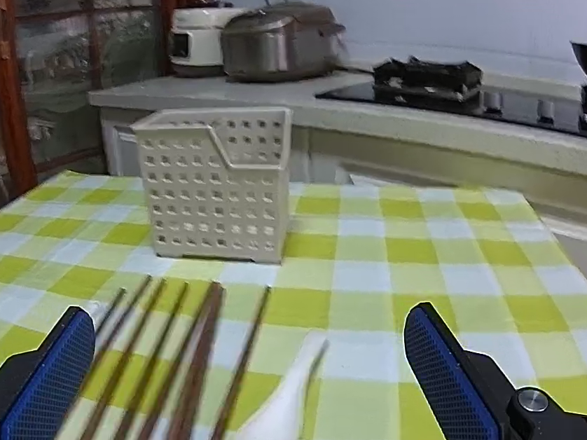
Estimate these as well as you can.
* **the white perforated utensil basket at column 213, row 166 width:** 0.15 m.
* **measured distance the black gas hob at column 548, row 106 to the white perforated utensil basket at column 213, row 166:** 0.57 m.
